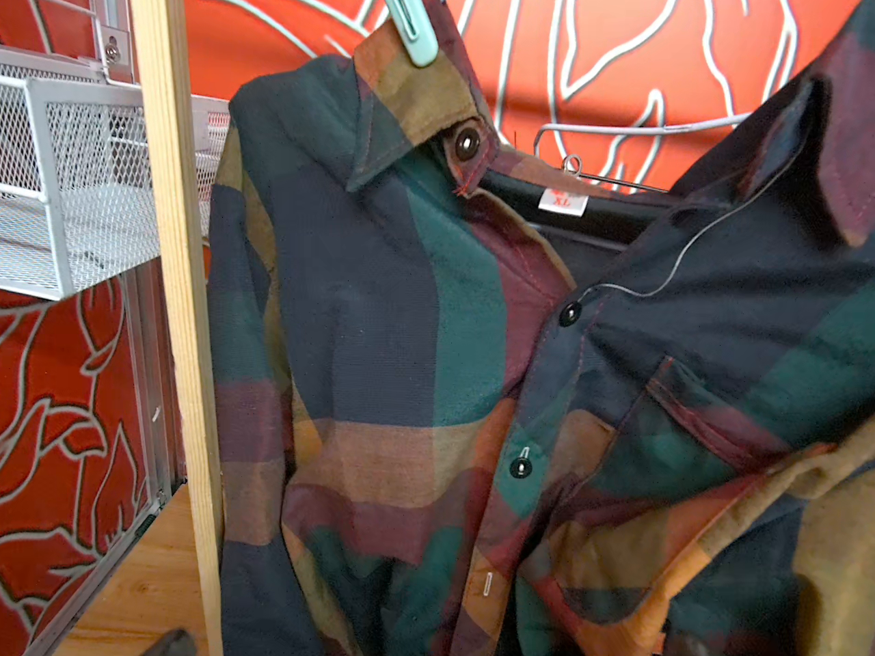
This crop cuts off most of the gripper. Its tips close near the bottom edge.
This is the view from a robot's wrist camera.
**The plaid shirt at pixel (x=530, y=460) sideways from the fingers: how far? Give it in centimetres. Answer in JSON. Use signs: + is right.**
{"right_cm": 5.0}

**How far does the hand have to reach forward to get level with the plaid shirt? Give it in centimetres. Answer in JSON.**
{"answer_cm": 13.7}

